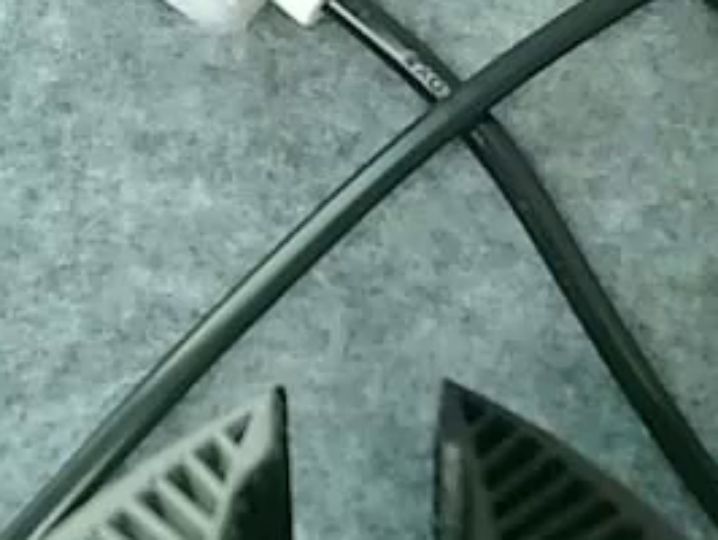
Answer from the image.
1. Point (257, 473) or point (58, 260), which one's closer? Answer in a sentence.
Comparing point (58, 260) and point (257, 473), the smaller distance from the camera belongs to point (257, 473).
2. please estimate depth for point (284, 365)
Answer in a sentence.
From the lens, point (284, 365) is about 13.1 centimeters away.
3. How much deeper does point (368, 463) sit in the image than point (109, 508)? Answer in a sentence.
The difference in camera distance, point (368, 463) minus point (109, 508), is 2.7 centimeters.
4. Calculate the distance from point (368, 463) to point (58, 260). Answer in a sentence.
The direct distance between point (368, 463) and point (58, 260) works out to 4.0 centimeters.
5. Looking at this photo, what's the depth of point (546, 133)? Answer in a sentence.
Along the camera's viewing axis, point (546, 133) is 13.7 centimeters out.
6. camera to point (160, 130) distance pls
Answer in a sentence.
From the lens, point (160, 130) is about 13.7 centimeters away.
